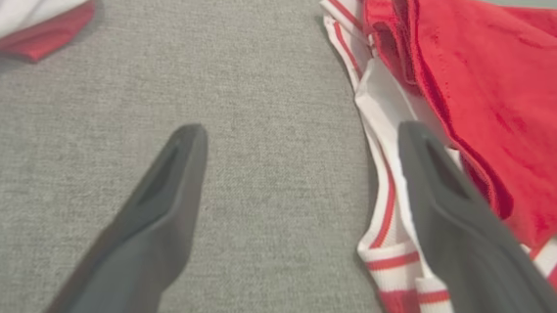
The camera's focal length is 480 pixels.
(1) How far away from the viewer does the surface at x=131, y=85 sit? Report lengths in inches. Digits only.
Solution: 8.0
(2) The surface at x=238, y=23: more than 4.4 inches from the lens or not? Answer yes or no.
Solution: Yes
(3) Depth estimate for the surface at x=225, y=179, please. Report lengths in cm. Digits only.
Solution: 19.1
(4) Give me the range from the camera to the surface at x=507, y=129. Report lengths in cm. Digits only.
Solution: 21.5
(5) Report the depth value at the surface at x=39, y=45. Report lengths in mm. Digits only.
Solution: 194
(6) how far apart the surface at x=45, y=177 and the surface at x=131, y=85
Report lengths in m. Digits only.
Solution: 0.050
